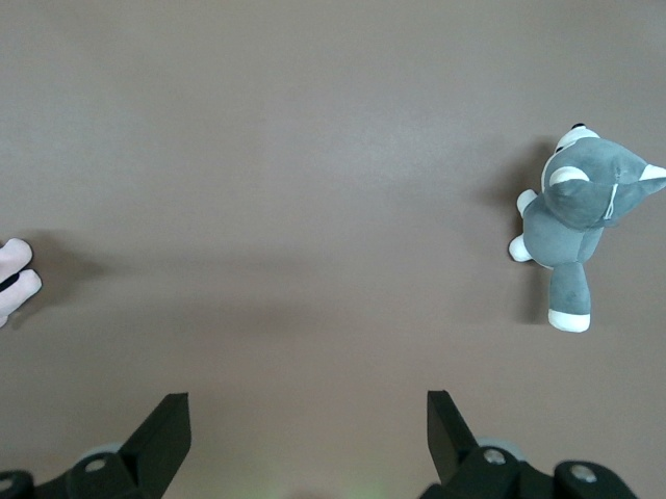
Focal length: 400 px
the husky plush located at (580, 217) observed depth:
50.0 cm
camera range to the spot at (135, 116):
60.3 cm
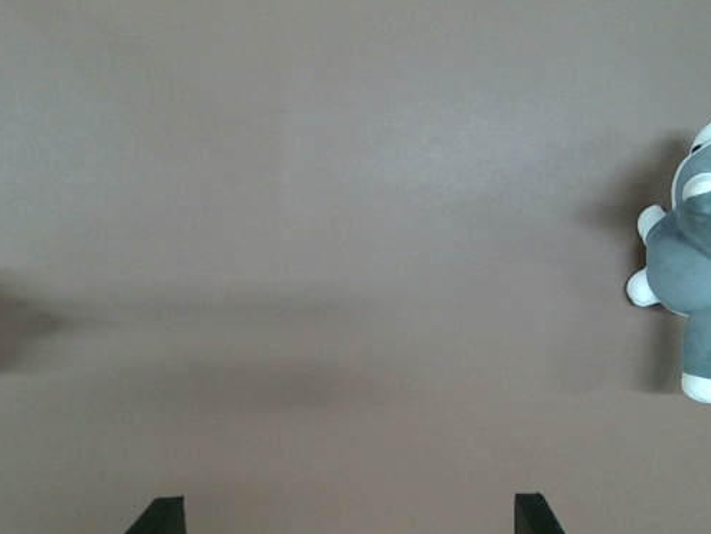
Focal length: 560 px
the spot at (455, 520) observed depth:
65.0 cm
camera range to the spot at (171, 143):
62.3 cm
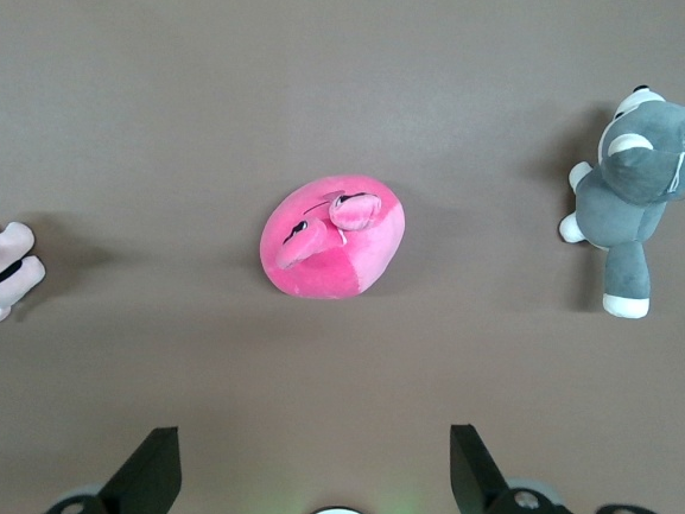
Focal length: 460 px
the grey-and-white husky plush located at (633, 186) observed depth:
51.4 cm
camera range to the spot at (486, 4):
60.0 cm
